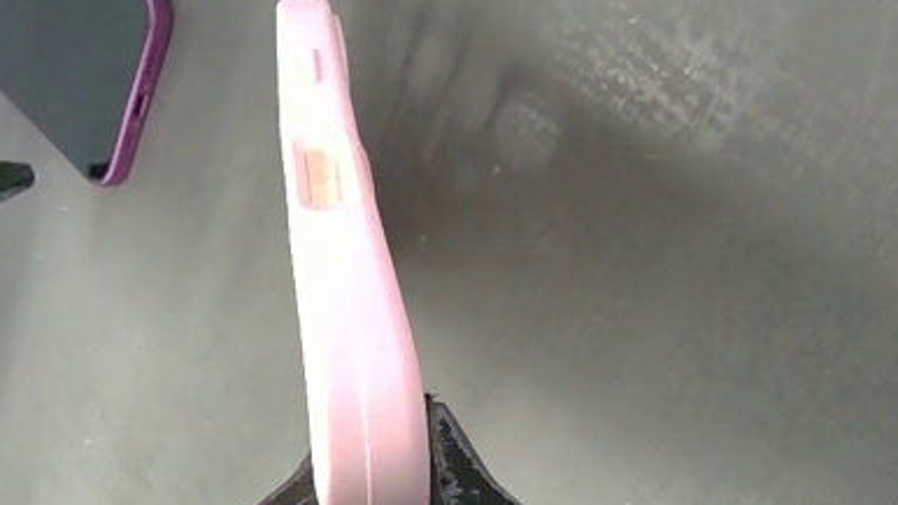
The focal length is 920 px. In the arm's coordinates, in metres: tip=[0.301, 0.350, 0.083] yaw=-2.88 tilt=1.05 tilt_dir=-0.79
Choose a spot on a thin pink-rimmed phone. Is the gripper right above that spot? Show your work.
Thin pink-rimmed phone: pixel (366, 401)
Where the gripper would land: (598, 388)
Gap right in the picture ≈ 0.031 m, after correcting for the viewing angle (in raw pixels, the point is left of the landing spot)
Gap up in the picture ≈ 0.010 m
Picture right, in the arm's axes = (cos(yaw), sin(yaw)) = (cos(-2.88), sin(-2.88)) = (-0.966, -0.259)
Picture up, in the arm's axes = (-sin(yaw), cos(yaw)) = (0.259, -0.966)
Move = gap right × picture right + gap up × picture up = 0.031 × (-0.966, -0.259) + 0.010 × (0.259, -0.966) = (-0.027, -0.018) m
Goal = tip + move = (0.301, 0.350) + (-0.027, -0.018) = (0.274, 0.332) m
Distance to move = √((-0.027)² + (-0.018)²) = 0.032 m
Lined up (within 0.02 m)? 0.032 ≥ 0.02, so no
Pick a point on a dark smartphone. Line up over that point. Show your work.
Dark smartphone: pixel (61, 24)
Where the gripper would land: (598, 388)
Gap right in the picture ≈ -0.206 m
Gap up in the picture ≈ 0.113 m
Picture right, in the arm's axes = (cos(yaw), sin(yaw)) = (cos(-2.88), sin(-2.88)) = (-0.966, -0.259)
Picture up, in the arm's axes = (-sin(yaw), cos(yaw)) = (0.259, -0.966)
Move = gap right × picture right + gap up × picture up = -0.206 × (-0.966, -0.259) + 0.113 × (0.259, -0.966) = (0.228, -0.056) m
Goal = tip + move = (0.301, 0.350) + (0.228, -0.056) = (0.529, 0.294) m
Distance to move = √(0.228² + (-0.056)²) = 0.235 m
Already lined up (within 0.02 m)? 0.235 ≥ 0.02, so no
